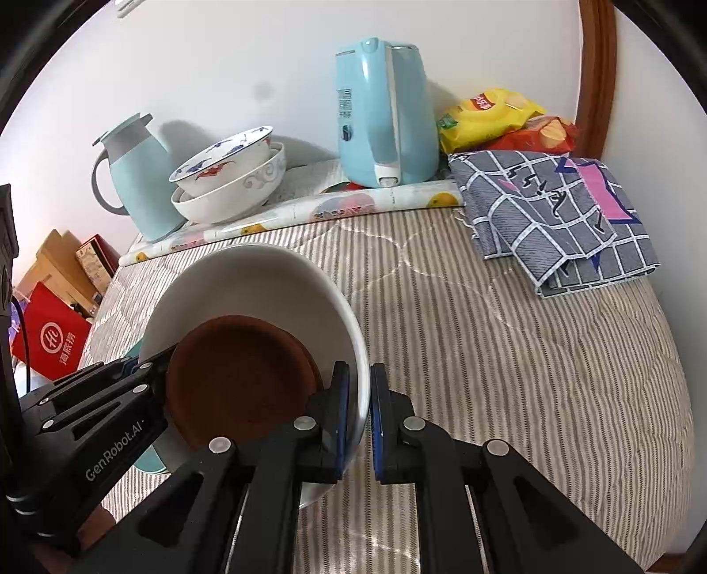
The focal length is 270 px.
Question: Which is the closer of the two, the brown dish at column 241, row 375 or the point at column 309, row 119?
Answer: brown dish at column 241, row 375

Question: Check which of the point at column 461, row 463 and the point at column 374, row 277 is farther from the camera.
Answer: point at column 374, row 277

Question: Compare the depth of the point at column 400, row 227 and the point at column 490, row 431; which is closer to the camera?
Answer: point at column 490, row 431

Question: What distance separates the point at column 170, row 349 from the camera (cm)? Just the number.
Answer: 11.7

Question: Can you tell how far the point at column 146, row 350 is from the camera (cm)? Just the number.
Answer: 11.0

